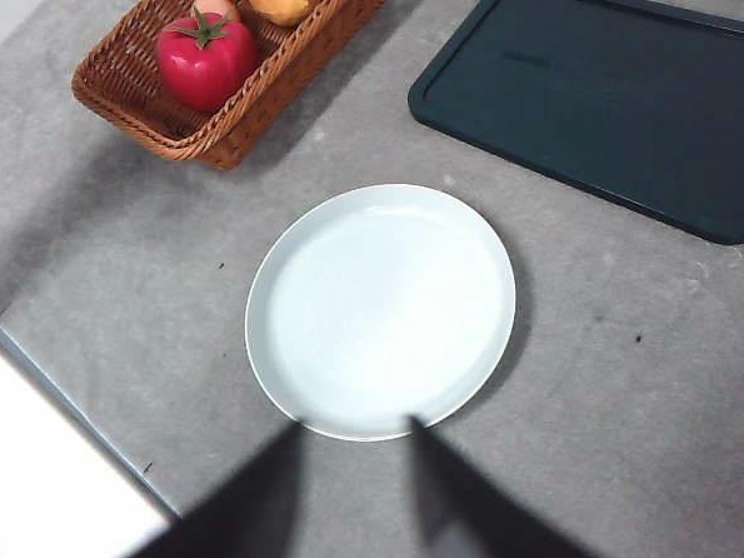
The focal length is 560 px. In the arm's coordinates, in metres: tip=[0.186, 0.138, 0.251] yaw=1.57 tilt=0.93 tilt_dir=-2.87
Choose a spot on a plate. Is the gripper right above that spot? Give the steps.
Plate: pixel (382, 305)
Where the gripper would land: (487, 545)
Offset right in the image ≈ -0.053 m
Offset up in the image ≈ 0.151 m
Image right, in the arm's axes = (cos(yaw), sin(yaw)) = (cos(1.57), sin(1.57)) = (0.001, 1.000)
Image up, in the arm's axes = (-sin(yaw), cos(yaw)) = (-1.000, 0.001)
Move = offset right × image right + offset up × image up = -0.053 × (0.001, 1.000) + 0.151 × (-1.000, 0.001) = (-0.151, -0.053) m
Target = tip + move = (0.186, 0.138) + (-0.151, -0.053) = (0.035, 0.085) m
Distance to move = √((-0.151)² + (-0.053)²) = 0.160 m
Lined up (within 0.02 m)? 0.160 ≥ 0.02, so no
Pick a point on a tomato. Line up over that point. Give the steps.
Tomato: pixel (206, 50)
Where the gripper would land: (487, 545)
Offset right in the image ≈ -0.174 m
Offset up in the image ≈ 0.362 m
Image right, in the arm's axes = (cos(yaw), sin(yaw)) = (cos(1.57), sin(1.57)) = (0.001, 1.000)
Image up, in the arm's axes = (-sin(yaw), cos(yaw)) = (-1.000, 0.001)
Move = offset right × image right + offset up × image up = -0.174 × (0.001, 1.000) + 0.362 × (-1.000, 0.001) = (-0.362, -0.174) m
Target = tip + move = (0.186, 0.138) + (-0.362, -0.174) = (-0.176, -0.036) m
Distance to move = √((-0.362)² + (-0.174)²) = 0.402 m
Lined up already (within 0.02 m)? 0.402 ≥ 0.02, so no
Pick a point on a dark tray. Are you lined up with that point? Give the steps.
Dark tray: pixel (614, 99)
Where the gripper would land: (487, 545)
Offset right in the image ≈ 0.120 m
Offset up in the image ≈ 0.285 m
Image right, in the arm's axes = (cos(yaw), sin(yaw)) = (cos(1.57), sin(1.57)) = (0.001, 1.000)
Image up, in the arm's axes = (-sin(yaw), cos(yaw)) = (-1.000, 0.001)
Move = offset right × image right + offset up × image up = 0.120 × (0.001, 1.000) + 0.285 × (-1.000, 0.001) = (-0.285, 0.120) m
Target = tip + move = (0.186, 0.138) + (-0.285, 0.120) = (-0.099, 0.258) m
Distance to move = √((-0.285)² + 0.120²) = 0.309 m
Lined up (within 0.02 m)? 0.309 ≥ 0.02, so no
